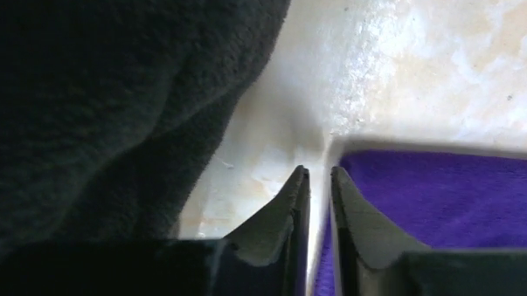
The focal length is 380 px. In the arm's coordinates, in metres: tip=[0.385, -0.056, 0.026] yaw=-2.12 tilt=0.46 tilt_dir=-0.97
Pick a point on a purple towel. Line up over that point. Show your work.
Purple towel: at (469, 202)
Going straight down, the gripper lands at: (314, 161)
Gap right in the picture ~ 0.077 m
Gap up in the picture ~ -0.030 m
Picture right, in the arm's axes = (cos(yaw), sin(yaw)) = (cos(-2.12), sin(-2.12)) = (-0.522, -0.853)
Picture up, in the arm's axes = (-sin(yaw), cos(yaw)) = (0.853, -0.522)
Move = gap right * picture right + gap up * picture up = 0.077 * (-0.522, -0.853) + (-0.030) * (0.853, -0.522) = (-0.066, -0.050) m
Target = tip + move = (0.385, -0.056) + (-0.066, -0.050) = (0.319, -0.106) m
Distance to move = sqrt((-0.066)**2 + (-0.050)**2) = 0.083 m
Already lined up (within 0.02 m)? 0.083 >= 0.02, so no
